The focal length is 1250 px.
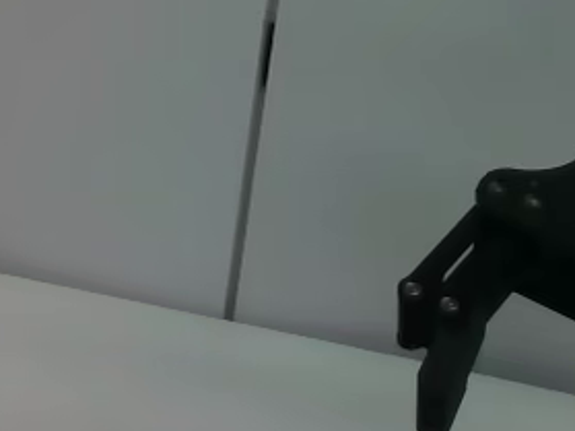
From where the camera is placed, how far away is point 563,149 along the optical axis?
791 mm

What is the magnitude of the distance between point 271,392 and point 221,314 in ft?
0.373

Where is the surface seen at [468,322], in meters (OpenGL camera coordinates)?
(0.055, -0.033, -0.381)

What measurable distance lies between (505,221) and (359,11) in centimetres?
43.3

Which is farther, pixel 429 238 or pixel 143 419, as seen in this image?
pixel 429 238

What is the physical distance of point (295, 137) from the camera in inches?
32.38

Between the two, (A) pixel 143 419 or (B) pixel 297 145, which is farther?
(B) pixel 297 145

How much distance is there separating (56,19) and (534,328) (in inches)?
14.80

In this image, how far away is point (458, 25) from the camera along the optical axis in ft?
2.555

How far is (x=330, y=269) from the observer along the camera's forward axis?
84.6 centimetres

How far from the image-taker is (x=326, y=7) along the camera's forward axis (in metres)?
0.791

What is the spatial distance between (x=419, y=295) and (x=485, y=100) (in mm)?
422

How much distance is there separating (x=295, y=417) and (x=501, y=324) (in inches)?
6.72

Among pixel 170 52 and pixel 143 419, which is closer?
pixel 143 419

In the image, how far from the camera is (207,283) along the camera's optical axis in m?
0.864

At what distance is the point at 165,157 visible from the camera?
33.22 inches

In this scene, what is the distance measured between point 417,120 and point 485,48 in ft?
0.210

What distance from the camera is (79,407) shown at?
2.353 ft

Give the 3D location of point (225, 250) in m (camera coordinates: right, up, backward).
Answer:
(-0.042, -0.024, -0.856)

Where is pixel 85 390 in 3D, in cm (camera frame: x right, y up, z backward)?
(-11.6, -10.1, -73.7)

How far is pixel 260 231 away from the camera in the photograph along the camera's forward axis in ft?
2.781
